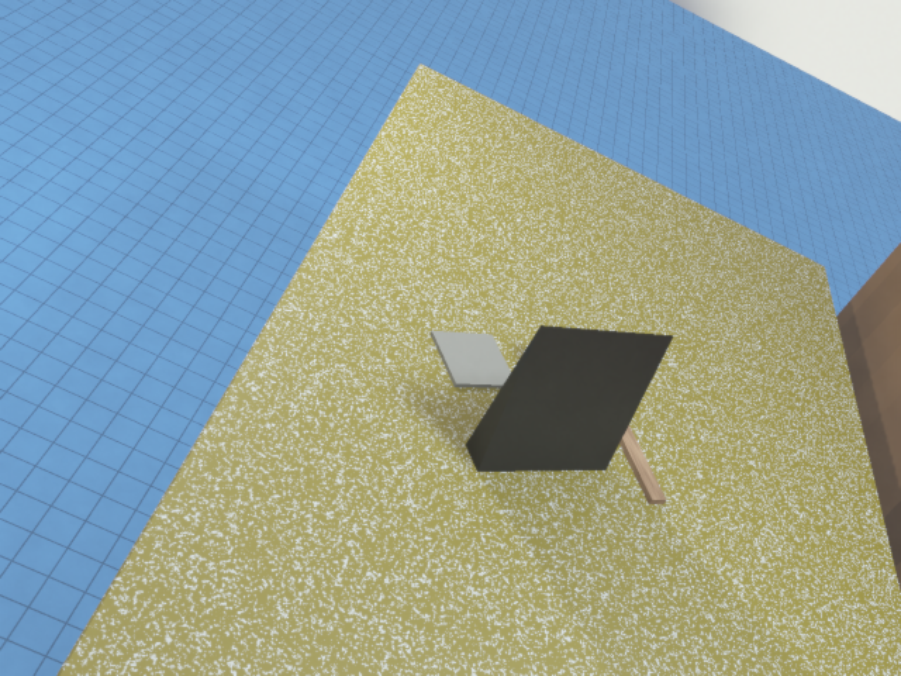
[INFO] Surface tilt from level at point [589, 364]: 78 deg
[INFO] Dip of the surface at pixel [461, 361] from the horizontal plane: 0 deg
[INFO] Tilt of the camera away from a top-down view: 54 deg
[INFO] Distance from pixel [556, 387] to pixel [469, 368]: 0.14 metres
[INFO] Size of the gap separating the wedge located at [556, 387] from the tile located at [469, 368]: 0.07 metres
